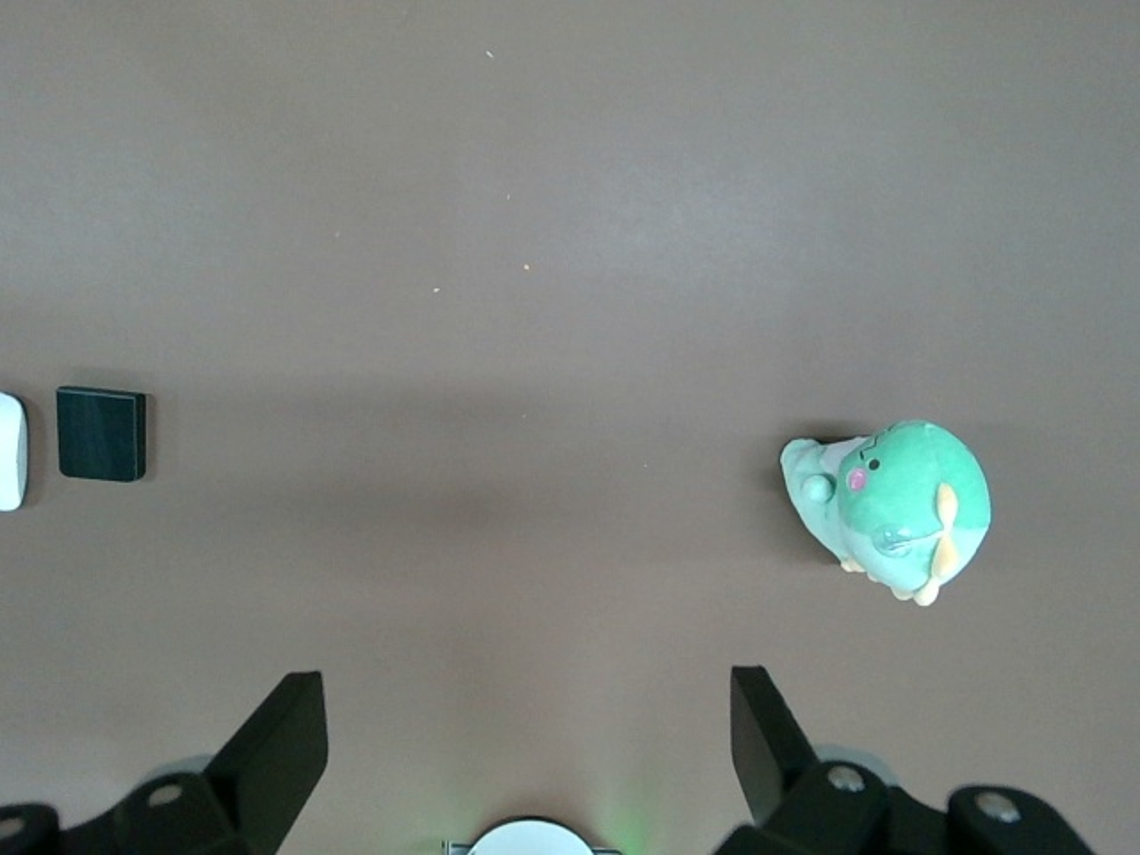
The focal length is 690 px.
Before the grasp: does the phone fit within a 0.1 m grip aperture? Answer in JSON.
Answer:
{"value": true}
If I'm looking through this camera, how far away is the phone? Give it in m. No need to be exact. Answer in JSON.
Answer:
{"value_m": 0.63}
Find the distance between the mouse and the camera. Give it in m. No need to be exact. Answer in JSON.
Answer:
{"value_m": 0.62}
What distance is there between the mouse @ (9, 449) and the phone @ (104, 435)? Give it in m. No need to be exact. Answer in JSON.
Answer:
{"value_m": 0.08}
